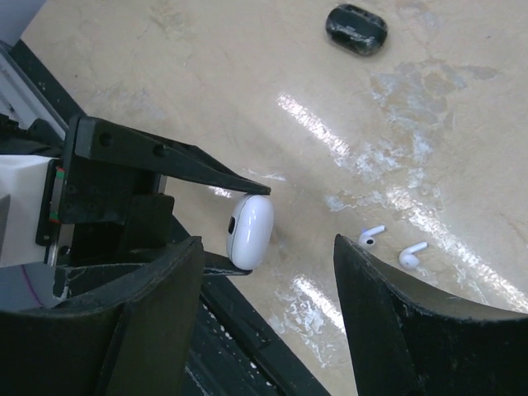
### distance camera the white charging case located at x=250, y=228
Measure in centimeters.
21.7 cm.

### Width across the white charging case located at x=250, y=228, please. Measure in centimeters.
3.1 cm.

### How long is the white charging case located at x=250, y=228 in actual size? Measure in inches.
2.0 in.

